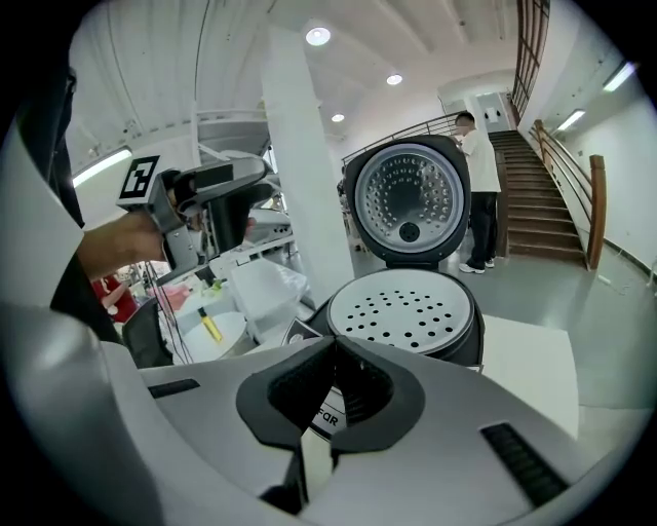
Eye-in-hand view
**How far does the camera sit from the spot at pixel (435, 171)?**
Roughly 242 mm.

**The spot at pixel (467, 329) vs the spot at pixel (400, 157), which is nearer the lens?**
The spot at pixel (467, 329).

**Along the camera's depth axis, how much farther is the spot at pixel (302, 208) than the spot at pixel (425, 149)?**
Roughly 568 mm.

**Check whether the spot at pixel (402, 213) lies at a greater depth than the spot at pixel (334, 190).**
No.

